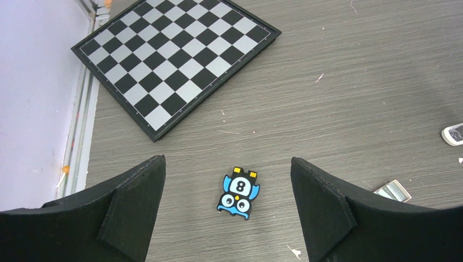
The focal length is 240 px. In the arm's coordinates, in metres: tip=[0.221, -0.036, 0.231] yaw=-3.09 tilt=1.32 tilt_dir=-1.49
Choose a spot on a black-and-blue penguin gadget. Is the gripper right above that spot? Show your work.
Black-and-blue penguin gadget: pixel (240, 188)
Where the gripper would land: (243, 207)
Gap right in the picture ≈ -0.005 m
Gap up in the picture ≈ 0.027 m
Picture right, in the arm's axes = (cos(yaw), sin(yaw)) = (cos(-3.09), sin(-3.09)) = (-0.999, -0.052)
Picture up, in the arm's axes = (-sin(yaw), cos(yaw)) = (0.052, -0.999)
Move = gap right × picture right + gap up × picture up = -0.005 × (-0.999, -0.052) + 0.027 × (0.052, -0.999) = (0.006, -0.027) m
Goal = tip + move = (0.221, -0.036) + (0.006, -0.027) = (0.227, -0.063) m
Distance to move = √(0.006² + (-0.027)²) = 0.028 m
Lined up (within 0.02 m)? 0.028 ≥ 0.02, so no
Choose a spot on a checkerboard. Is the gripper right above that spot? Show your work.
Checkerboard: pixel (171, 48)
Where the gripper would land: (243, 207)
Gap right in the picture ≈ -0.136 m
Gap up in the picture ≈ 0.300 m
Picture right, in the arm's axes = (cos(yaw), sin(yaw)) = (cos(-3.09), sin(-3.09)) = (-0.999, -0.052)
Picture up, in the arm's axes = (-sin(yaw), cos(yaw)) = (0.052, -0.999)
Move = gap right × picture right + gap up × picture up = -0.136 × (-0.999, -0.052) + 0.300 × (0.052, -0.999) = (0.151, -0.293) m
Goal = tip + move = (0.221, -0.036) + (0.151, -0.293) = (0.372, -0.329) m
Distance to move = √(0.151² + (-0.293)²) = 0.330 m
Lined up (within 0.02 m)? 0.330 ≥ 0.02, so no
